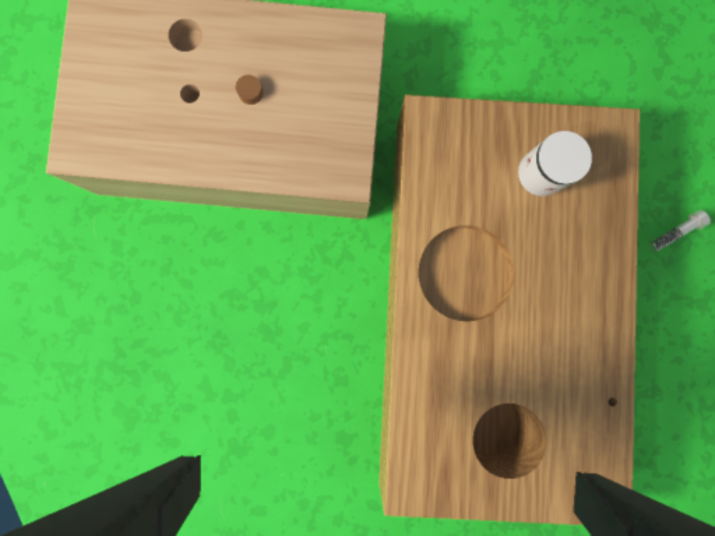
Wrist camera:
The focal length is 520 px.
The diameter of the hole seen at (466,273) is 4.3 cm.
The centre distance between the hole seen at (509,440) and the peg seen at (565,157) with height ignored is 12.1 cm.
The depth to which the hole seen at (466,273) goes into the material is 0.9 cm.
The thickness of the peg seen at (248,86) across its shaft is 1.1 cm.
